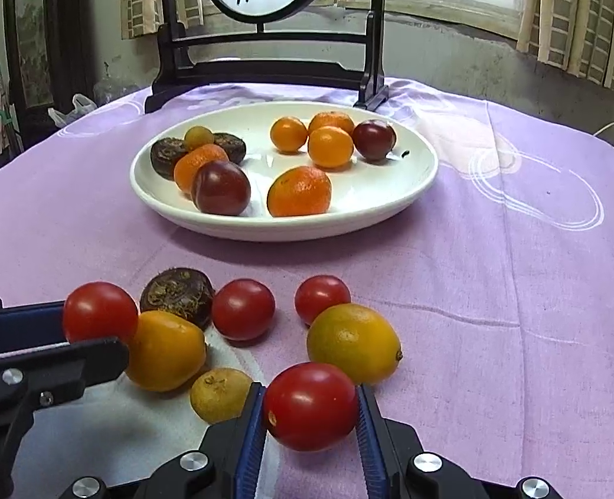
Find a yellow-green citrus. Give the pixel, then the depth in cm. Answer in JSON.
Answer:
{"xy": [354, 341], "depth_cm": 14.5}

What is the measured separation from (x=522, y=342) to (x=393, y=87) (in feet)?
1.591

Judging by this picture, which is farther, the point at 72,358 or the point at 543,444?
the point at 543,444

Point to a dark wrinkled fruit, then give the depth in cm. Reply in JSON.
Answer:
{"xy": [177, 293], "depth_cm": 18.0}

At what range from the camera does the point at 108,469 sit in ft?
0.399

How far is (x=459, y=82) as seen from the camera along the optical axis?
0.936 meters

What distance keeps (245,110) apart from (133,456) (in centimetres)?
35.9

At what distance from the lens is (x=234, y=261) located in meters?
0.227

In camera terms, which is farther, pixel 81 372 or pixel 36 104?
pixel 36 104

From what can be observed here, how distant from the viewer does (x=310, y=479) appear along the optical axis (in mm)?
124

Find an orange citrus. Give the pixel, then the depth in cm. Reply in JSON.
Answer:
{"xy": [166, 349], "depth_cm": 14.4}

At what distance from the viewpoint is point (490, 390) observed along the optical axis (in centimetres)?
15.3

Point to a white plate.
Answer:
(404,194)

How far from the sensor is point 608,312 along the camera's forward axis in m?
0.183

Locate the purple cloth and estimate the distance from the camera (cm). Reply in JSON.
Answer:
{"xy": [575, 343], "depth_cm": 16.8}

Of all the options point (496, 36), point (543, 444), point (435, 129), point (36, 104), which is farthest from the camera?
point (36, 104)

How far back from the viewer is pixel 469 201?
0.284m

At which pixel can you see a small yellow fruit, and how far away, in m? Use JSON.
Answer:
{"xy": [220, 394], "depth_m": 0.132}

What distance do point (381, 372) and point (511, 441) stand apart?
2.88 inches

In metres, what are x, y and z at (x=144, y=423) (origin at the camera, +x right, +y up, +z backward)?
(-0.076, -0.077, -0.141)

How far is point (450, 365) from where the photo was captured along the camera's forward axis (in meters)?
0.166

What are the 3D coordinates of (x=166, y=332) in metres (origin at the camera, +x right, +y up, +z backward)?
(-0.062, -0.035, -0.148)

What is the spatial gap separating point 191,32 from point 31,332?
135.0 cm
